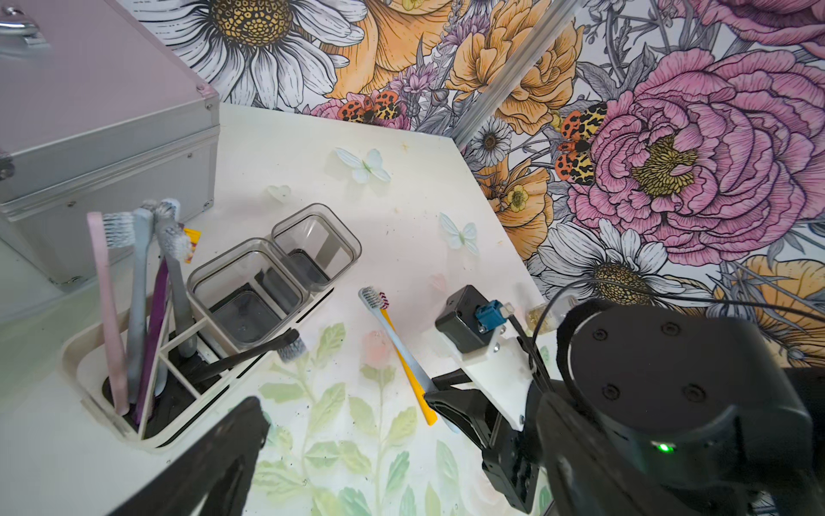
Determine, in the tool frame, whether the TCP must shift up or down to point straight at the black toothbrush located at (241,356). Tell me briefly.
The gripper should go down.
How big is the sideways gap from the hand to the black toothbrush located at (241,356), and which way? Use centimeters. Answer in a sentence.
Measured left/right from the fingertips, the black toothbrush located at (241,356) sits 12.1cm to the left.
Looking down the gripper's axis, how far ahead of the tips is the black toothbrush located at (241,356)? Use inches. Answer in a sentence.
The black toothbrush located at (241,356) lies ahead of the gripper tips, along the gripper axis, by 3.8in.
